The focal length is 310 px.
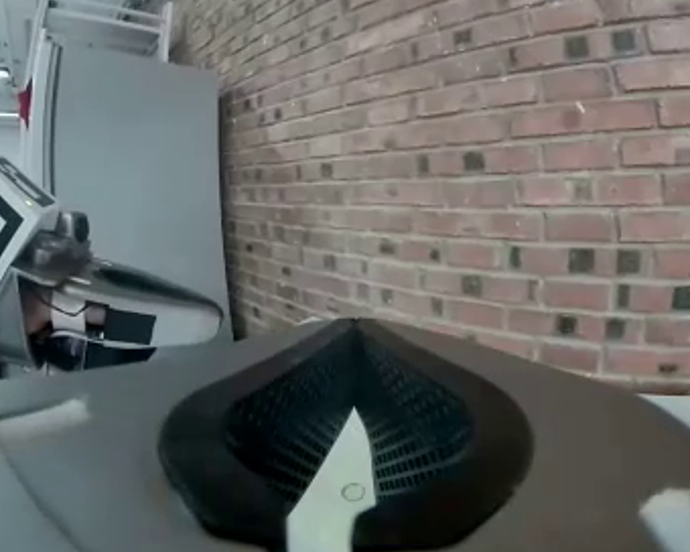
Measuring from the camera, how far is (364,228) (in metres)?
0.699

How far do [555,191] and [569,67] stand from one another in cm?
20.9

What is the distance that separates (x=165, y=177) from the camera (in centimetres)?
80.1

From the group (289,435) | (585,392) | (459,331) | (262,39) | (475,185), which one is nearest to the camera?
(585,392)

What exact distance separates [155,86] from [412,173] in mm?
770

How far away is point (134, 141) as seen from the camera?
69.8 cm

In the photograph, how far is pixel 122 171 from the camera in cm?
69.9

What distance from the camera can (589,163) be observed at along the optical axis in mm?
378

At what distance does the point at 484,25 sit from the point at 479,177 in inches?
11.28

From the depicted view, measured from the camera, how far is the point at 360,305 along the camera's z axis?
0.773 m

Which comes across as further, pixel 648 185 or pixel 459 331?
pixel 459 331

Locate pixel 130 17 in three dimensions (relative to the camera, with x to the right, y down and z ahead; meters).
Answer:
(-1.106, -1.165, 0.974)

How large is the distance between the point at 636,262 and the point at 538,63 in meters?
0.367

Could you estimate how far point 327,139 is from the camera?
0.694 metres

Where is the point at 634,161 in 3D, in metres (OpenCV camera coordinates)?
(0.445, -0.142, 0.334)

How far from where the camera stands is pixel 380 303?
73.1 cm

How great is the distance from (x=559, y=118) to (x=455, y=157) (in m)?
0.196

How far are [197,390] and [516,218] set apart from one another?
1.781 feet

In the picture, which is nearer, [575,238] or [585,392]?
[585,392]

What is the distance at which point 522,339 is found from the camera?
543mm

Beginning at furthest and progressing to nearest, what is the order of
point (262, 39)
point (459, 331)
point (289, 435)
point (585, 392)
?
point (262, 39) → point (459, 331) → point (289, 435) → point (585, 392)

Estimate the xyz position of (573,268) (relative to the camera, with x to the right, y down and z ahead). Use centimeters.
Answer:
(37.9, 1.0, 45.0)

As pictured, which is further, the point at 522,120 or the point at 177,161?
the point at 177,161
